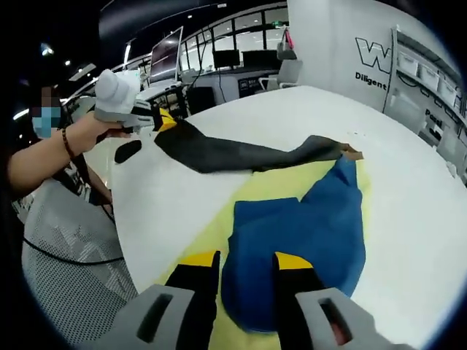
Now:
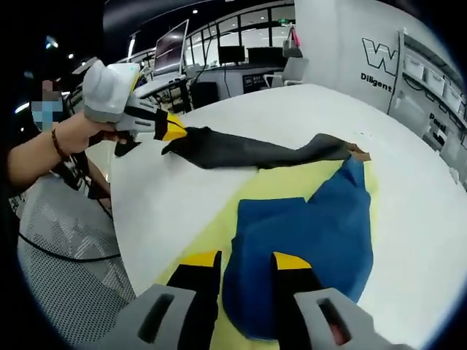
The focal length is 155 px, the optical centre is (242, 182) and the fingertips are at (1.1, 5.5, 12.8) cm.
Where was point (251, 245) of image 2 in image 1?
[248, 245]
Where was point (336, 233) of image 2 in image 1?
[328, 231]
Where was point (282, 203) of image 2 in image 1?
[275, 203]
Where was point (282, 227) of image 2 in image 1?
[275, 226]
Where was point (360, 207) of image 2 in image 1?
[351, 205]
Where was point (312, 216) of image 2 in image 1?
[305, 216]
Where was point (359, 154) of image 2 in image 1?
[351, 153]
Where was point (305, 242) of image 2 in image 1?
[298, 240]
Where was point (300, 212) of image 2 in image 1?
[294, 212]
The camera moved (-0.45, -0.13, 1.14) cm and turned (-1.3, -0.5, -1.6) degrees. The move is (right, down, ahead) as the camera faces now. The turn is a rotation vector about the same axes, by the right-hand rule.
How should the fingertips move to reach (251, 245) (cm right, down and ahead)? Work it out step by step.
In image 1: (248, 245)
Lens distortion: small
With the camera's turn undone = (248, 245) rotated by (1.3, 0.5, 1.6) degrees = (248, 241)
Shift in y = 241 - 245 = -4 px, too small to triangulate
Depth ≈ 13.2 cm
Right of the camera ≈ 0.8 cm
Down from the camera ≈ 5.7 cm
From the fingertips = (right, down, depth) - fingertips = (0.8, 5.7, 13.2) - (1.1, 5.5, 12.8) = (-0.3, 0.2, 0.4) cm
If I closed now, would that point be between the fingertips? yes
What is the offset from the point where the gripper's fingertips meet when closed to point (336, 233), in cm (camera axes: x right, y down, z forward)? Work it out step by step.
In image 1: (328, 231)
Lens distortion: too large to triangulate
Depth ≈ 13.4 cm
Right of the camera ≈ 9.8 cm
Down from the camera ≈ 5.4 cm
From the fingertips = (right, down, depth) - fingertips = (9.8, 5.4, 13.4) - (1.1, 5.5, 12.8) = (8.7, -0.1, 0.6) cm
If I closed now, would that point be between the fingertips? no
